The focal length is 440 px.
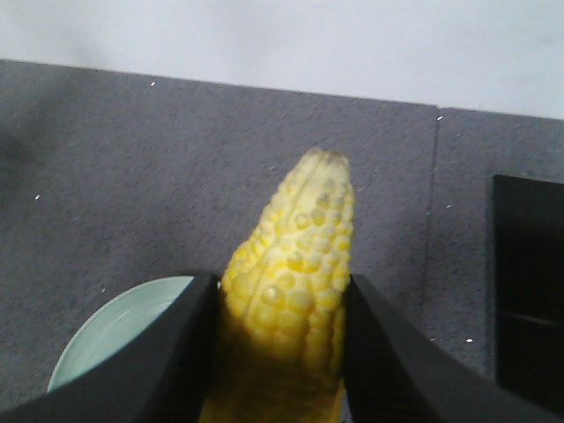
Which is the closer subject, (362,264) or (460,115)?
(362,264)

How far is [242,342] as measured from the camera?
3.98 inches

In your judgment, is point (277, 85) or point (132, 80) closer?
point (277, 85)

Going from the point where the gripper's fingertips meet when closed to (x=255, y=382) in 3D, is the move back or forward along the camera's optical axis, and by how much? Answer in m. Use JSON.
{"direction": "back", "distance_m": 0.021}

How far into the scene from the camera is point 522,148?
509 millimetres

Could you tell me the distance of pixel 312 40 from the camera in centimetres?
53.7

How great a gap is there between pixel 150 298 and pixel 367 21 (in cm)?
37.7

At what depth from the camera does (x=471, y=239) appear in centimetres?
44.9

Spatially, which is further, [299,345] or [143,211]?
[143,211]

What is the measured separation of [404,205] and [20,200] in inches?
17.91

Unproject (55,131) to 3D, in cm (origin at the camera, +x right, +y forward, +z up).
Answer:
(-31.1, 60.7, 9.0)

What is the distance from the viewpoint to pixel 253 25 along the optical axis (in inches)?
21.35

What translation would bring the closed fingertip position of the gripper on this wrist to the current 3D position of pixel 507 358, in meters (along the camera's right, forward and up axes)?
(0.191, 0.254, -0.106)

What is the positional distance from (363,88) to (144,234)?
33.0cm

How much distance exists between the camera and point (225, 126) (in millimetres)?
580

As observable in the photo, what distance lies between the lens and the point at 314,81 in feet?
1.927

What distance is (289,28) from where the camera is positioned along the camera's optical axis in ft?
1.747

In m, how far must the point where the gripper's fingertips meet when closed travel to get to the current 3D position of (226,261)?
0.347

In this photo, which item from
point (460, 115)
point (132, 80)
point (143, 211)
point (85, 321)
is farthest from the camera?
point (132, 80)

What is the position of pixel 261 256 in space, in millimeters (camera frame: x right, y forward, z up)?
(-5, 107, -14)

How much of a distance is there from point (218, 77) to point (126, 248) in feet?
0.930

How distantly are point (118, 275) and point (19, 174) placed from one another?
22.3 centimetres

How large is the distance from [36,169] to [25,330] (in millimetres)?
221

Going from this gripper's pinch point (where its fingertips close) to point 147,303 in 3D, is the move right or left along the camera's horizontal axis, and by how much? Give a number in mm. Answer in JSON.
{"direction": "left", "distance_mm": 128}

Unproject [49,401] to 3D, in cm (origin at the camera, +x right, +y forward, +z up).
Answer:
(-3.3, 6.2, -2.9)

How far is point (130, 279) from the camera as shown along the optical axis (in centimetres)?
45.8

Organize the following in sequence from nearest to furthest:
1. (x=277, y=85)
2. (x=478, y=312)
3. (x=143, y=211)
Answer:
1. (x=478, y=312)
2. (x=143, y=211)
3. (x=277, y=85)
